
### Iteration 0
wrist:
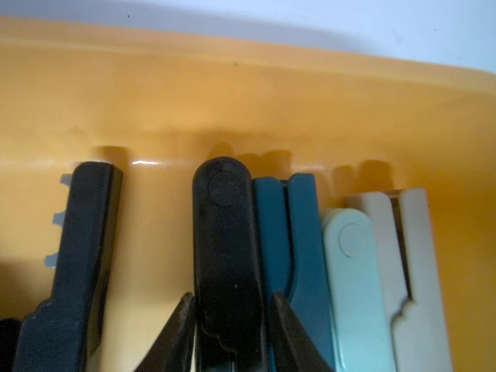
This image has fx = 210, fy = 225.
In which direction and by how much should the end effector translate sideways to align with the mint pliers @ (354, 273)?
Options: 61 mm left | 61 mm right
61 mm right

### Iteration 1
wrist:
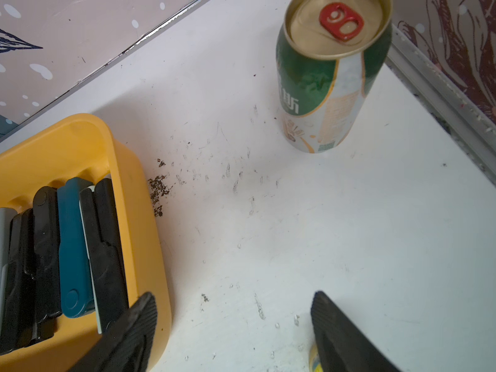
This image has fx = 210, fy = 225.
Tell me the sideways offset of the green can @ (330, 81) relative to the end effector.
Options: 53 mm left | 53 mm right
53 mm right
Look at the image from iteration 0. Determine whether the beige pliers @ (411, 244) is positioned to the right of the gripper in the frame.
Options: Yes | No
Yes

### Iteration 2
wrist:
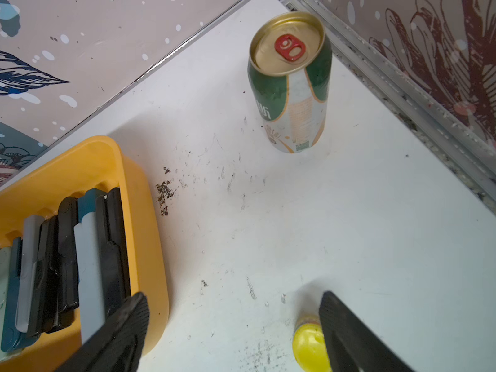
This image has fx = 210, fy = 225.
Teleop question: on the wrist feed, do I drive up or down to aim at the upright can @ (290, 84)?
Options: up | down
up
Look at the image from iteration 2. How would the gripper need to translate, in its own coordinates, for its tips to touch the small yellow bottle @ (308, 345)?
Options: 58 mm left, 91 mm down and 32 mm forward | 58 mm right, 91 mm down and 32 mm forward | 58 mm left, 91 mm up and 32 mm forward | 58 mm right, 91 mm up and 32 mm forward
58 mm right, 91 mm down and 32 mm forward
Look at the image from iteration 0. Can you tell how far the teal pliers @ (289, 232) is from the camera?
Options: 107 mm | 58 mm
107 mm
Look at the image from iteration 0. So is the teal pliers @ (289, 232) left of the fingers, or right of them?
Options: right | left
right
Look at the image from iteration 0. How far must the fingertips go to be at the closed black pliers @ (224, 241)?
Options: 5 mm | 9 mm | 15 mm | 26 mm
26 mm
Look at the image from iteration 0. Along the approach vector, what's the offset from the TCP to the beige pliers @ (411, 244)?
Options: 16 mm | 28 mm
28 mm
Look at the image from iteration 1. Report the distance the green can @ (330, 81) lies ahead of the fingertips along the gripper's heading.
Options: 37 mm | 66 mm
66 mm
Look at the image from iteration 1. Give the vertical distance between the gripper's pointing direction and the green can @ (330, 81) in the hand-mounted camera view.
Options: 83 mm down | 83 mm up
83 mm up
